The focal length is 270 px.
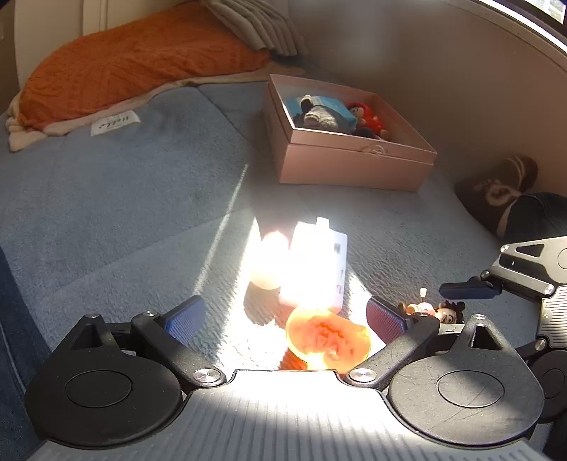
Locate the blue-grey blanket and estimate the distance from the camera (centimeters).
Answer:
[123,184], 25.2 centimeters

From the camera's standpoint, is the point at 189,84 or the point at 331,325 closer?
the point at 331,325

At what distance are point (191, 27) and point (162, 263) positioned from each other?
24.84 inches

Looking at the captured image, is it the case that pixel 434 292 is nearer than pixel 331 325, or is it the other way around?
pixel 331 325

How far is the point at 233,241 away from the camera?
0.231 m

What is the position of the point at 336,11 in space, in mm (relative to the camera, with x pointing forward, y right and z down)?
(477, 131, -557)

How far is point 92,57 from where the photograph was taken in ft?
1.249

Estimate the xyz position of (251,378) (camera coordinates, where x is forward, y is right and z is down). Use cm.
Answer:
(6.3, -0.9, 3.9)

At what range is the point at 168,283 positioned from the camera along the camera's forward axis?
0.624 feet

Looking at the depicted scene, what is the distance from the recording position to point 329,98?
370 mm

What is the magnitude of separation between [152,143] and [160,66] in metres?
0.241

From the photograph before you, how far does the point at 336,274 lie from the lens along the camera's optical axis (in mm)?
208

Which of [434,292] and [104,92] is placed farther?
[104,92]

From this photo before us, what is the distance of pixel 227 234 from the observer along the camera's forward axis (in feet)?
0.770

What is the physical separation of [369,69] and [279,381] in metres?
0.646

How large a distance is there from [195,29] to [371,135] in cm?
53.5

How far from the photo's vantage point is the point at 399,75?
1.518ft

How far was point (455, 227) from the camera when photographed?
0.297 m
